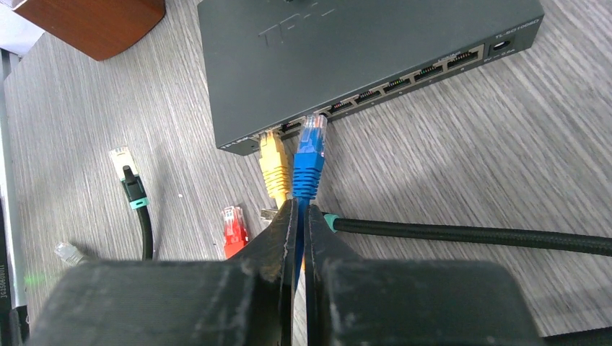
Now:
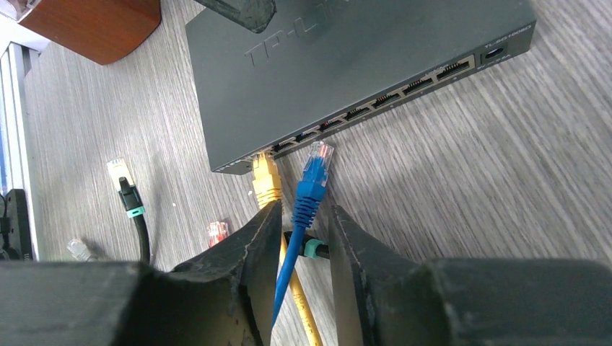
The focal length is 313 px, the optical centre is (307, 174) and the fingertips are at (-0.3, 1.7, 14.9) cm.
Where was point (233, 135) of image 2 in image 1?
[244, 113]
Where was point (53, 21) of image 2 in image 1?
[51, 10]
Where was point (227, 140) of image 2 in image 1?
[237, 118]
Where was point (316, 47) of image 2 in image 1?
[332, 31]
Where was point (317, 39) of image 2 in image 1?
[334, 23]
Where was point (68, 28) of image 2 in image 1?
[67, 17]
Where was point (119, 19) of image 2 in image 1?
[123, 10]
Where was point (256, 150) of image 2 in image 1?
[264, 128]
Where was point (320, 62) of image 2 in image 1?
[337, 43]
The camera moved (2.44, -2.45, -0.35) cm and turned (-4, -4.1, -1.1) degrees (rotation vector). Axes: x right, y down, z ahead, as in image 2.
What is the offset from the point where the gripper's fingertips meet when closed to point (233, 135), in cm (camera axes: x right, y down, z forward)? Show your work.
Same point in image 1: (244, 113)
Lens distortion: small
Without the rotation = (244, 113) rotated by (4, 4.1, 1.1) degrees = (268, 90)
Disparity in y = 90 - 135 = -45 px
Pixels from centre = 90 - 174 = -84 px
Depth = (focal length * move down - pixels from centre * move ahead) / disparity = (313 * (-2.45) - (-84) * (-0.35)) / (-45) = (-766.85 - 29.4) / (-45) = -796.25 / (-45) = 17.7 cm
Right of the camera = (x - centre x) * depth / focal length = (233 - 307) * 17.7 / 313 = -4.2 cm
Down from the camera = (y - centre y) * depth / focal length = (135 - 174) * 17.7 / 313 = -2.2 cm
Offset = (right, down, depth) - fingertips = (-4.2, -2.2, 17.7) - (-0.3, 1.7, 14.9) = (-3.9, -3.9, 2.8) cm
If I closed now, would that point be between the fingertips? no
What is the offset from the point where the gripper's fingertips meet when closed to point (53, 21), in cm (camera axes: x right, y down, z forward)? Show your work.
Same point in image 1: (51, 10)
Lens distortion: small
Without the rotation = (51, 10) rotated by (4, 4.1, 1.1) degrees = (81, -14)
Disparity in y = -14 - 21 = -35 px
Pixels from centre = -14 - 174 = -188 px
Depth = (focal length * move down - pixels from centre * move ahead) / disparity = (313 * (-2.45) - (-188) * (-0.35)) / (-35) = (-766.85 - 65.8) / (-35) = -832.65 / (-35) = 23.8 cm
Right of the camera: about -19.6 cm
Down from the camera: about -11.7 cm
Offset = (right, down, depth) - fingertips = (-19.6, -11.7, 23.8) - (-0.3, 1.7, 14.9) = (-19.3, -13.4, 8.9) cm
If I closed now, would that point be between the fingertips? no
